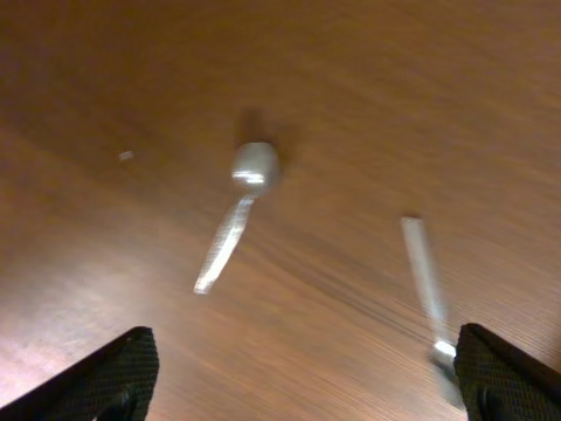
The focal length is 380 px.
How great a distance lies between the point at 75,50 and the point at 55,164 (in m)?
0.089

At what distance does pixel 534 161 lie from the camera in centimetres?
23.6

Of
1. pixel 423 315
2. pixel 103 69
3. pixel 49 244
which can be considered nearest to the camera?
pixel 423 315

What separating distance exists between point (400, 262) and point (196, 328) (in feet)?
0.561

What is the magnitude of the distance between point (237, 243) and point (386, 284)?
115 millimetres

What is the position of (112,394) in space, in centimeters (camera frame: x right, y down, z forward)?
(-3.3, 3.7, 7.8)

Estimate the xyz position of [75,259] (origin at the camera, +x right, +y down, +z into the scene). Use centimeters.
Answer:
(-17.0, 4.0, 32.8)

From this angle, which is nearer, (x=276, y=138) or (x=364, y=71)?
(x=364, y=71)

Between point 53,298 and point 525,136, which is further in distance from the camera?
point 53,298

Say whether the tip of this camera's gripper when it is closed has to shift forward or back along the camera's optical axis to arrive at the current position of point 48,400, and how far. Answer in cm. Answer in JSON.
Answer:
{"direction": "back", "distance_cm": 3.2}

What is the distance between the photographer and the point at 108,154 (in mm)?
305

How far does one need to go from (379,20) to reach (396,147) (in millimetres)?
84

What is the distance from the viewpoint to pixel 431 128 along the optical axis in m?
0.247

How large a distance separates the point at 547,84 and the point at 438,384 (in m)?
0.223

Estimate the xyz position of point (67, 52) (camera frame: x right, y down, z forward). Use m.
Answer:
(-0.160, -0.119, 0.297)

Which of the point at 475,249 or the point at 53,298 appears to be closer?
the point at 475,249

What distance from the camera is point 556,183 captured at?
23.5 centimetres

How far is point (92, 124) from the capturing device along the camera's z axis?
0.993ft

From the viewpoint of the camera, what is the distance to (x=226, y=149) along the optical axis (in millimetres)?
282

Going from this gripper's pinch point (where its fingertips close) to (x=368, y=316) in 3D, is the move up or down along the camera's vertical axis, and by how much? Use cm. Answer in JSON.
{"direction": "down", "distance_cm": 4.5}

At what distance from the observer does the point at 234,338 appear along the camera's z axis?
308 mm

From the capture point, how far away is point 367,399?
0.959 feet

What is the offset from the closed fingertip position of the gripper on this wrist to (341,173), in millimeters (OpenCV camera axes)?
(37, -60, 171)

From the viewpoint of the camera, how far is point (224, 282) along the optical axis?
30.1 cm

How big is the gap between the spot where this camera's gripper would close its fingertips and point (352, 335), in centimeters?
20.6

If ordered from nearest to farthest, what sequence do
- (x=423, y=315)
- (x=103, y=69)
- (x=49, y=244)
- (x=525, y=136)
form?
1. (x=525, y=136)
2. (x=423, y=315)
3. (x=103, y=69)
4. (x=49, y=244)

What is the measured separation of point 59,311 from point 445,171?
1.106 feet
